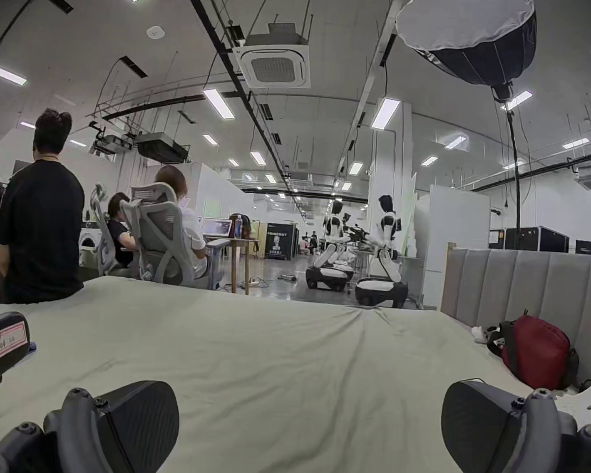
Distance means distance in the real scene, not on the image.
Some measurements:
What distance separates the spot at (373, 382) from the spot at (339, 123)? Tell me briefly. About 7.2 m.
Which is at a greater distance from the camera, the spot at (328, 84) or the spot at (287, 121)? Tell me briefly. the spot at (287, 121)
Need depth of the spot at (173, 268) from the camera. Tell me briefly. Approximately 1.3 m.
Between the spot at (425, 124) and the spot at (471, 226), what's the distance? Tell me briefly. Roughly 4.7 m.
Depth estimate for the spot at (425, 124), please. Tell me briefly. Maybe 5.8 m.
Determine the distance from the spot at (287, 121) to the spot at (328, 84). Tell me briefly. Somewhere around 1.9 m.
